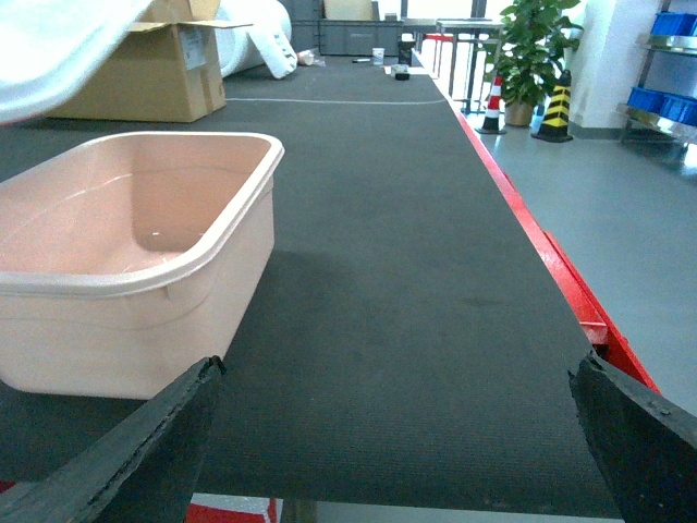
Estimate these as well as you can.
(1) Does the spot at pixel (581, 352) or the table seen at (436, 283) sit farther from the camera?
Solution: The table seen at (436, 283)
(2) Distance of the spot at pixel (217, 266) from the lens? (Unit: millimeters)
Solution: Approximately 334 millimetres
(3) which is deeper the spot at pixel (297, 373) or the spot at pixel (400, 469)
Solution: The spot at pixel (297, 373)
